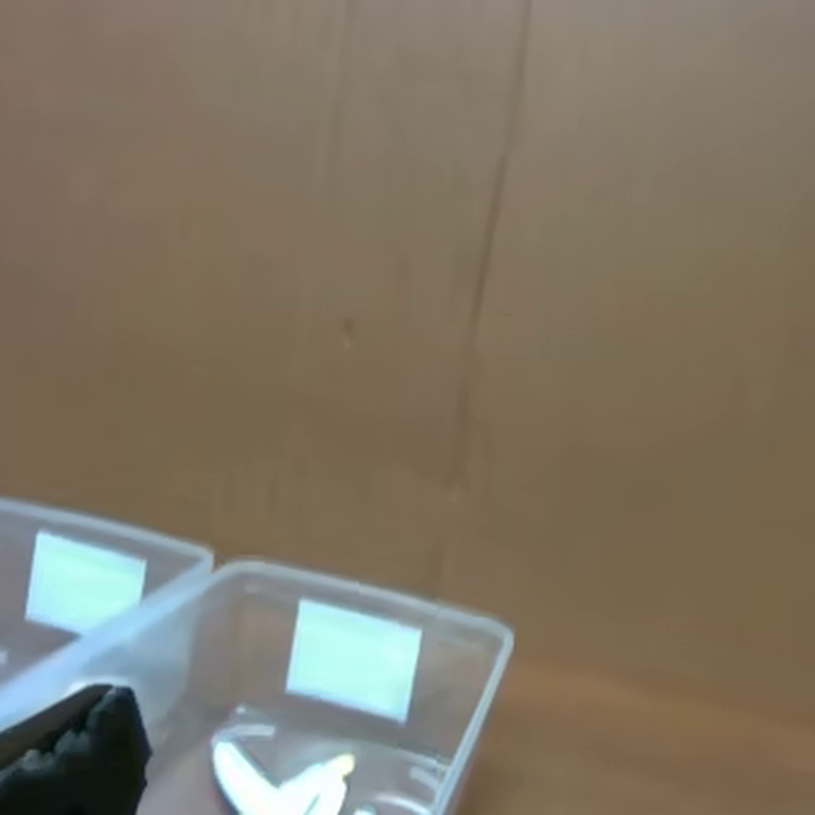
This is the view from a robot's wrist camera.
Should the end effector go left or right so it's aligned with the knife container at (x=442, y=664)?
Left.
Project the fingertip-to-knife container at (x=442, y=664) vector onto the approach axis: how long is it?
Approximately 303 millimeters.
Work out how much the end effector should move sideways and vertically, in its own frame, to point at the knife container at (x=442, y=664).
Left by 41 millimeters, down by 256 millimeters.
